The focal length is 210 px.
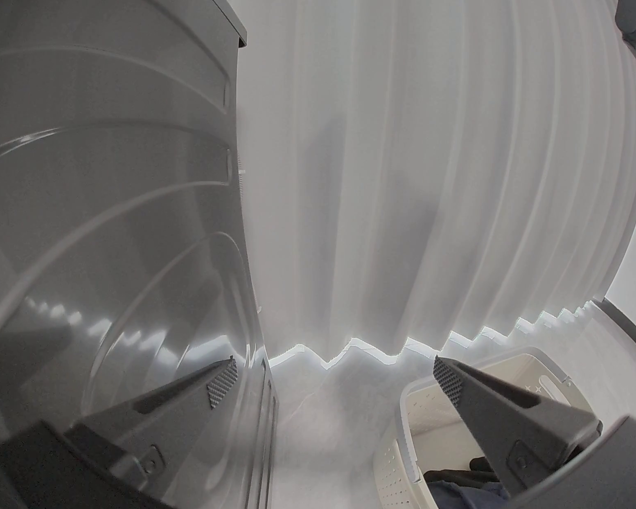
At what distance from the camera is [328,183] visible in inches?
17.28

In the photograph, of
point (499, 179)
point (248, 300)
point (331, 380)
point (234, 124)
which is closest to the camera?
point (234, 124)

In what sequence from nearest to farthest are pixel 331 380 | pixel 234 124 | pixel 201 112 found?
1. pixel 201 112
2. pixel 234 124
3. pixel 331 380

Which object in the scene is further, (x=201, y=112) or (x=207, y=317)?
(x=207, y=317)

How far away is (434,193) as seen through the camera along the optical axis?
1.442 feet

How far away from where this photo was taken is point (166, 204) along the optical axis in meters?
0.128

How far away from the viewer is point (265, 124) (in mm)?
390

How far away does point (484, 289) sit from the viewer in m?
0.628

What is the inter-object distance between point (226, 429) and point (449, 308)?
26.89 inches

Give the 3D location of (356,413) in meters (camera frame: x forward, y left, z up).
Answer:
(0.530, -0.108, -0.470)

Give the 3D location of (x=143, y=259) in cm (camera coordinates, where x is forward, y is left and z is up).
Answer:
(10.7, 10.4, -0.3)

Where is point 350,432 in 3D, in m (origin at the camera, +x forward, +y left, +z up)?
(0.481, -0.083, -0.495)

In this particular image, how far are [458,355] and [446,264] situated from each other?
42.4cm

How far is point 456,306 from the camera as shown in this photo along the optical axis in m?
0.594

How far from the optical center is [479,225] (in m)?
0.485

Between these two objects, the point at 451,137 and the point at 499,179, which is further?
the point at 499,179

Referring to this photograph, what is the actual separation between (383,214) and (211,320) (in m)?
0.475

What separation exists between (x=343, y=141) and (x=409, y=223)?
263 millimetres

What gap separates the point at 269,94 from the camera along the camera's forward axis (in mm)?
366

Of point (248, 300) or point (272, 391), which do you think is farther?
point (272, 391)

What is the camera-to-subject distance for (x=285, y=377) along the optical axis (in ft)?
2.117

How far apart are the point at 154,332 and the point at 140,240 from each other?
5.8 centimetres

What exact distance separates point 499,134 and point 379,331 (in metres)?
0.692
